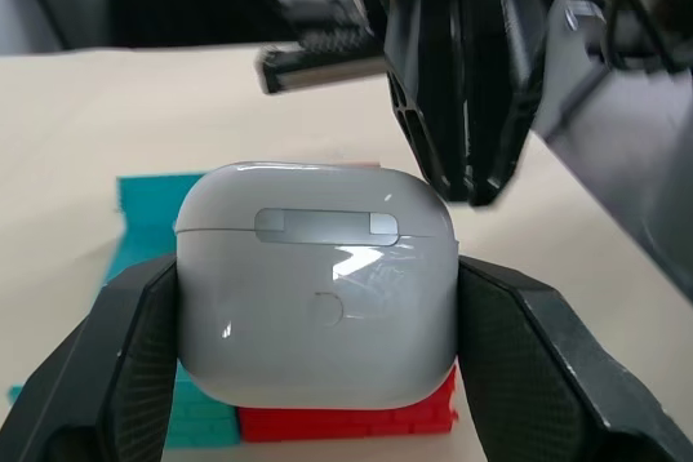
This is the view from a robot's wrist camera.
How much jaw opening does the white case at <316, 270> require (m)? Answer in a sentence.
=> I'd say 0.049 m.
